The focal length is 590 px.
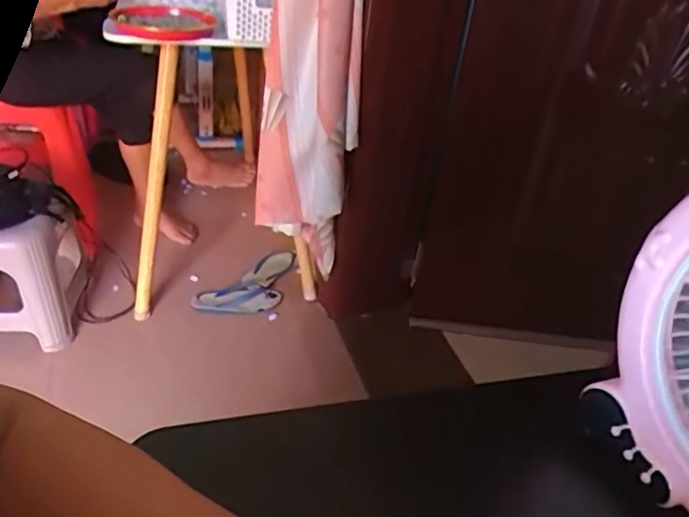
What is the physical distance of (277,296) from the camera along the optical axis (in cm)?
169.9

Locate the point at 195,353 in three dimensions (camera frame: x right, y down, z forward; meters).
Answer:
(-0.440, 0.281, 1.773)

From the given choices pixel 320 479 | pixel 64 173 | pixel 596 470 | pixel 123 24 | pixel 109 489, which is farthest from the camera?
pixel 64 173

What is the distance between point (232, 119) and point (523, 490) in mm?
2111

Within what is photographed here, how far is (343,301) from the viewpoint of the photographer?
181.8 centimetres

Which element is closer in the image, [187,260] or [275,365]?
[275,365]

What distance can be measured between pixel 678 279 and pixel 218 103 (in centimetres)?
221.1

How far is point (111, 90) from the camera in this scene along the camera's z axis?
1659 mm

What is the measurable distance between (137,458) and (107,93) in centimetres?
155.1

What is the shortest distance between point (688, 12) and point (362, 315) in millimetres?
1104

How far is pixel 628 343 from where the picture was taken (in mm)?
430

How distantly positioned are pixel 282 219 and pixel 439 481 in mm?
991

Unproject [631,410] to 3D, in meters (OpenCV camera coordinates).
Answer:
(0.210, 0.111, 0.431)

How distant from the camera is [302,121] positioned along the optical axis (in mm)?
1235

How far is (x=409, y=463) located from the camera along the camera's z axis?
0.479 metres

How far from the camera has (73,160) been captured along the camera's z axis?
1.596 metres

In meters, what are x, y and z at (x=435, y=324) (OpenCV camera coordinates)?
(0.259, 0.186, 1.675)

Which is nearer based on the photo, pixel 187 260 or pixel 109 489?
pixel 109 489

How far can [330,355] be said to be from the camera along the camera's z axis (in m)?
1.683

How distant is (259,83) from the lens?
1.809 m

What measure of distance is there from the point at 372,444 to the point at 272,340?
1.267 meters

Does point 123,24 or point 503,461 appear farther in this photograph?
point 123,24

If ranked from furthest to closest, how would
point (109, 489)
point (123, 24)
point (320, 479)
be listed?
point (123, 24) → point (320, 479) → point (109, 489)
